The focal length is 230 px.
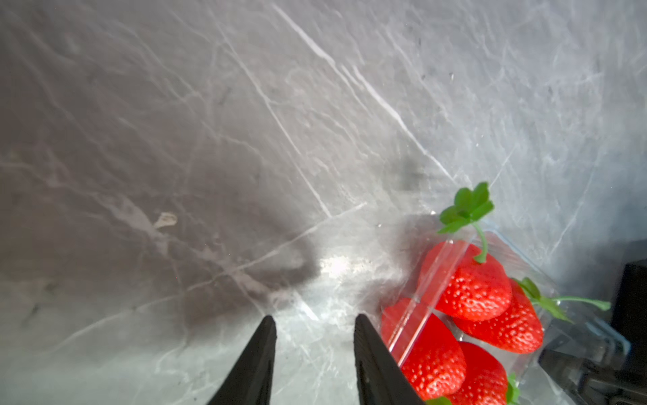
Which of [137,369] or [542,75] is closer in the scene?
[137,369]

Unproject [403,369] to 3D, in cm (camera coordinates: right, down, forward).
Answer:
(3.9, 7.3, 10.3)

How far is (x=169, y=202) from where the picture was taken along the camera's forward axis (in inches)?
3.55

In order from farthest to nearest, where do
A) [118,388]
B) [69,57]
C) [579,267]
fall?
[579,267] > [118,388] > [69,57]

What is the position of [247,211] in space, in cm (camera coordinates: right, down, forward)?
(-3.1, 0.5, 10.0)

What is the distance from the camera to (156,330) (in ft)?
0.316

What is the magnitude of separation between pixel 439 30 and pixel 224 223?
0.138m

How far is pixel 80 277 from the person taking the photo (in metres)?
0.085

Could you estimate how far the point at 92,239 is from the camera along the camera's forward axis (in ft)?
0.276

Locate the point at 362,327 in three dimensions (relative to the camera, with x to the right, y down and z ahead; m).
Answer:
(0.018, 0.047, 0.089)

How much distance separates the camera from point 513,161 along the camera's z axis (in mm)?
148

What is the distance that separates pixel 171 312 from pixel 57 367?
42 mm

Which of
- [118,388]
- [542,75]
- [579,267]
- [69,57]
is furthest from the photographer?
[579,267]

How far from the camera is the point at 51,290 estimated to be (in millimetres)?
83

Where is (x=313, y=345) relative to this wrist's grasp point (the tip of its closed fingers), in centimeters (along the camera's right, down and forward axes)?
(-0.2, 2.3, 2.7)

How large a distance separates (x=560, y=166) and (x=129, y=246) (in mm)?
265

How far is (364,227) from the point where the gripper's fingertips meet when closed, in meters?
0.051

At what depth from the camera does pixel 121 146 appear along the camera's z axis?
83mm

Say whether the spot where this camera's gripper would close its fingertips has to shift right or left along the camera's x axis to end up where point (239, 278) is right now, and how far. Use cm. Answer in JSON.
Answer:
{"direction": "left", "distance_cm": 3.6}

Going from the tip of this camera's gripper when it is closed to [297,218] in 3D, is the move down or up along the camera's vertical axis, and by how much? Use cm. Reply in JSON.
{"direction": "up", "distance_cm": 4.2}

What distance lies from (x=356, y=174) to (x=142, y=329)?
113mm

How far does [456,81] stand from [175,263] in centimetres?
16.3

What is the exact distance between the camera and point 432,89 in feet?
0.393

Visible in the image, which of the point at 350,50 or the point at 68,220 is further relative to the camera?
the point at 350,50

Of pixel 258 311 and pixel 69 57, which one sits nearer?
pixel 69 57

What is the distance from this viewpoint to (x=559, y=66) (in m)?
0.148

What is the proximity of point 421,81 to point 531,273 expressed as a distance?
0.545ft
